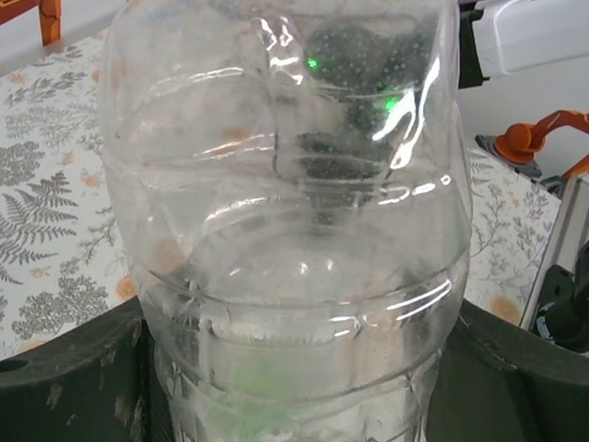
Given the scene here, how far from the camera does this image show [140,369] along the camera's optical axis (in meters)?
0.095

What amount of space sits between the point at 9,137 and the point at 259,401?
0.586m

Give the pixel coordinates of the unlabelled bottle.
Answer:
(290, 161)

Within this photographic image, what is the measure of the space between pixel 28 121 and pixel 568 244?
0.732 meters

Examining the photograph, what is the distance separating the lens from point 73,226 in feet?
1.720

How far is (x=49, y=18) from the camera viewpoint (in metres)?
0.690

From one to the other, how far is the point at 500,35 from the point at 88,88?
51.6 cm

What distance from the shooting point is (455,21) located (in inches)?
14.62

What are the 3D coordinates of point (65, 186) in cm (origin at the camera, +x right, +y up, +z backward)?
(-25.7, 3.9, -55.2)

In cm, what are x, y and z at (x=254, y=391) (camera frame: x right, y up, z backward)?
(-0.8, -3.6, -10.4)

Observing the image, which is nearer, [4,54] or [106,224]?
[106,224]

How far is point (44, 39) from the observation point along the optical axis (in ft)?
2.302

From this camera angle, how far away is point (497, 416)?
0.249 ft

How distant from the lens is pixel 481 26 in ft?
1.168

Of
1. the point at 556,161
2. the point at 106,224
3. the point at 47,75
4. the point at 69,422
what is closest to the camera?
the point at 69,422

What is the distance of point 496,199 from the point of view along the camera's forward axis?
70.8 centimetres

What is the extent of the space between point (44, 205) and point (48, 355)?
20.01 inches

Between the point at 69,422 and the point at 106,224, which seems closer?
the point at 69,422
